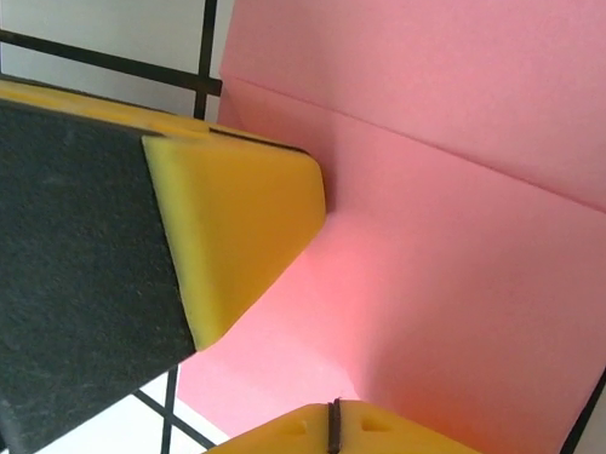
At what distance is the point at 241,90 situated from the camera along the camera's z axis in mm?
114

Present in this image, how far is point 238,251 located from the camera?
0.264ft

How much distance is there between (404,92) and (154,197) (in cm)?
5.0

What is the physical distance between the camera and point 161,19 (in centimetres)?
12.5

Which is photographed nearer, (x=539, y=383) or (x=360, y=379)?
(x=539, y=383)

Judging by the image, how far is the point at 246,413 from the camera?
129 millimetres

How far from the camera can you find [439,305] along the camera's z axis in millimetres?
93

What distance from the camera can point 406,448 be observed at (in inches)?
2.71

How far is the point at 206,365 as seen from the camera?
0.442 feet

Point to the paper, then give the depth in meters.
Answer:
[470, 273], 0.088 meters

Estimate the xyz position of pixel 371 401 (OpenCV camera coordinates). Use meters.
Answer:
(0.015, 0.039, 0.105)

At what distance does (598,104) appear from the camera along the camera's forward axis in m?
0.073

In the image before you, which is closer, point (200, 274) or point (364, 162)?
point (200, 274)

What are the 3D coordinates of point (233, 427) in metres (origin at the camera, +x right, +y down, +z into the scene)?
(-0.020, 0.057, 0.133)

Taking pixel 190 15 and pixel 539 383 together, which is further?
pixel 190 15

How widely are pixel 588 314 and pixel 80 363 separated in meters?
0.083

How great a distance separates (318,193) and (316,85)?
0.075 feet

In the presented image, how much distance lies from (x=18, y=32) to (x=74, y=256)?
13.1cm
